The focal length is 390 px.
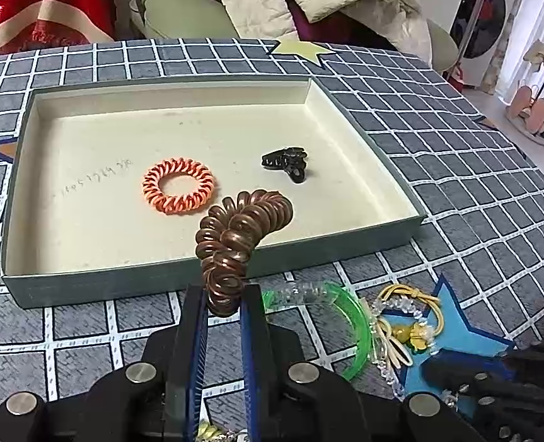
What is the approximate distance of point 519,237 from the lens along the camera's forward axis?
34.8 centimetres

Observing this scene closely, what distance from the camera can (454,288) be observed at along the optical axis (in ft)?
0.932

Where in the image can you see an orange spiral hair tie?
(178,185)

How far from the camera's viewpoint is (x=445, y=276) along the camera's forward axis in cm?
29.1

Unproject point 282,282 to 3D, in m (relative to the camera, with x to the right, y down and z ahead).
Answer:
(0.007, 0.041, 0.255)

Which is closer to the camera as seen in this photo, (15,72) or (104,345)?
(104,345)

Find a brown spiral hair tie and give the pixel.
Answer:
(233,238)

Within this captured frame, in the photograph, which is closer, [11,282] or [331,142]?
[11,282]

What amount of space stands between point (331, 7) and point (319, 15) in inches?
1.17

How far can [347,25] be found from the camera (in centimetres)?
79.3

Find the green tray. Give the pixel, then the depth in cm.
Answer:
(126,283), 20.7 cm

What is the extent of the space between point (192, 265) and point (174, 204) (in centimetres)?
6.7

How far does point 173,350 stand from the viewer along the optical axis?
88 millimetres

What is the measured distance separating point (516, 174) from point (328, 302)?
36.0cm

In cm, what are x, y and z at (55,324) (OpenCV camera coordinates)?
(-12.4, 6.3, 19.6)

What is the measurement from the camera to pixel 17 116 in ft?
1.021

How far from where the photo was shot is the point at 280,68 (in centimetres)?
47.9

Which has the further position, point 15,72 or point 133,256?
point 15,72

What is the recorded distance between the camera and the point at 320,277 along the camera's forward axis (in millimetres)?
265

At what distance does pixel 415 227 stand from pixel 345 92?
0.248 metres
